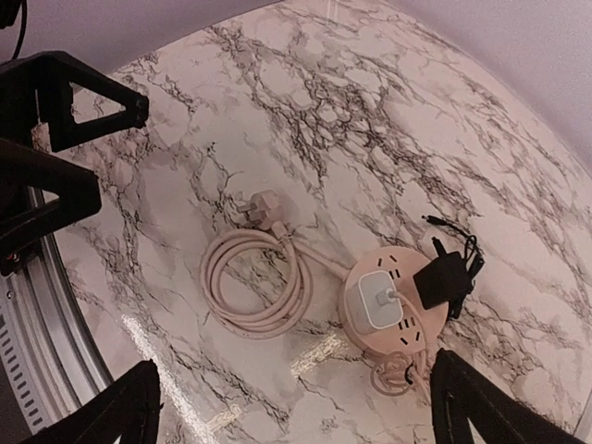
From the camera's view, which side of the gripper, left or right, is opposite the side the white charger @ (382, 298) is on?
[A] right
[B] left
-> [B]
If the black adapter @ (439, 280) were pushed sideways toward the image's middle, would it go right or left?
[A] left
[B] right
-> [A]
